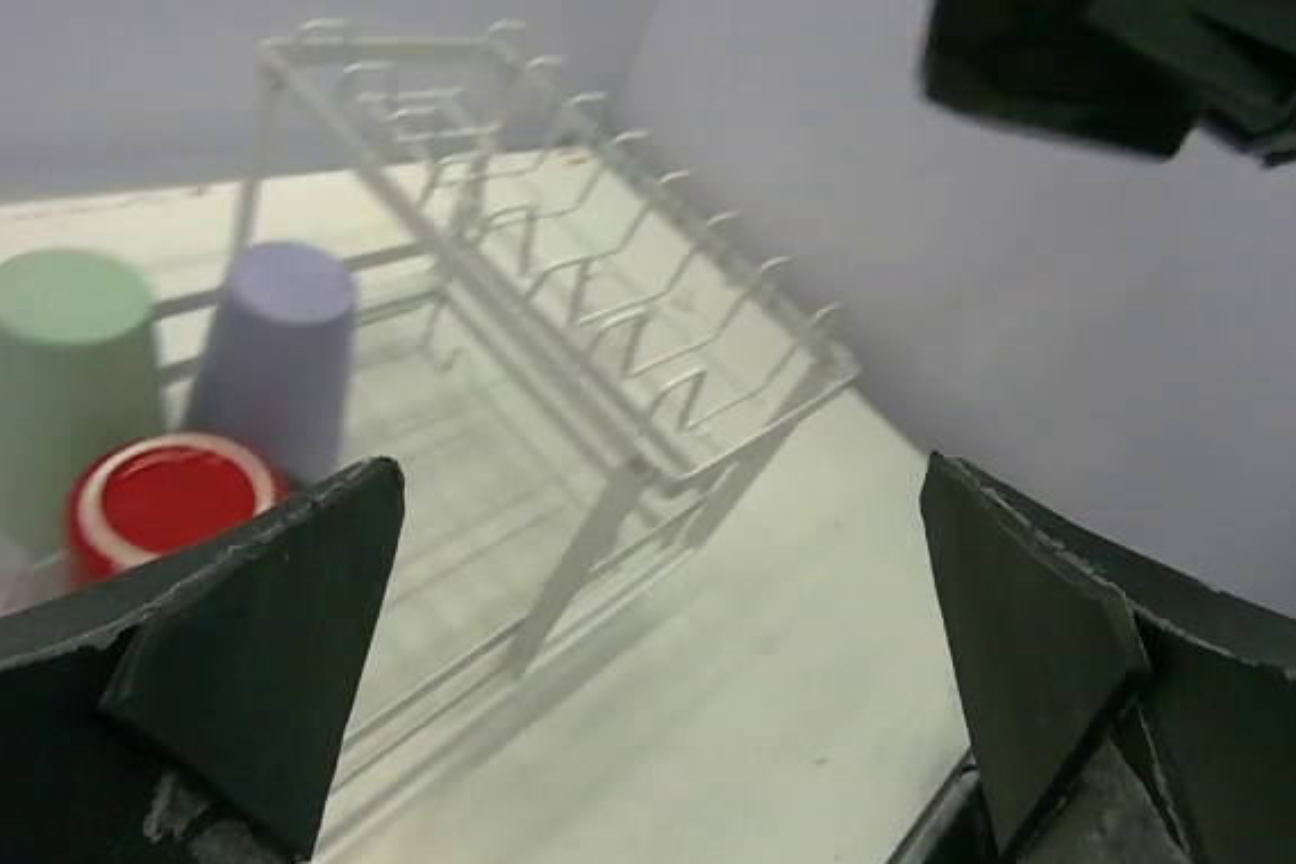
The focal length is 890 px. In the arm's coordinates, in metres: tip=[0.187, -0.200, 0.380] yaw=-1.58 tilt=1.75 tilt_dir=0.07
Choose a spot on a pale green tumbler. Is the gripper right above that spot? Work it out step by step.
Pale green tumbler: pixel (69, 392)
Going straight down, the gripper lands: below the image
Error right in the image ~ -0.185 m
Error up in the image ~ 0.183 m
Image right, in the arm's axes = (cos(yaw), sin(yaw)) = (cos(-1.58), sin(-1.58)) = (-0.009, -1.000)
Image up, in the arm's axes = (-sin(yaw), cos(yaw)) = (1.000, -0.009)
Move = error right * image right + error up * image up = -0.185 * (-0.009, -1.000) + 0.183 * (1.000, -0.009) = (0.185, 0.183) m
Goal = tip + move = (0.187, -0.200) + (0.185, 0.183) = (0.372, -0.017) m
Length of the move = sqrt(0.185**2 + 0.183**2) = 0.260 m
Lined up (within 0.02 m)? 0.260 >= 0.02, so no
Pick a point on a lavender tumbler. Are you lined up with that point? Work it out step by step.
Lavender tumbler: pixel (271, 380)
Going straight down, the gripper lands: below the image
Error right in the image ~ -0.121 m
Error up in the image ~ 0.236 m
Image right, in the arm's axes = (cos(yaw), sin(yaw)) = (cos(-1.58), sin(-1.58)) = (-0.009, -1.000)
Image up, in the arm's axes = (-sin(yaw), cos(yaw)) = (1.000, -0.009)
Move = error right * image right + error up * image up = -0.121 * (-0.009, -1.000) + 0.236 * (1.000, -0.009) = (0.237, 0.119) m
Goal = tip + move = (0.187, -0.200) + (0.237, 0.119) = (0.424, -0.081) m
Length of the move = sqrt(0.237**2 + 0.119**2) = 0.265 m
Lined up (within 0.02 m)? 0.265 >= 0.02, so no
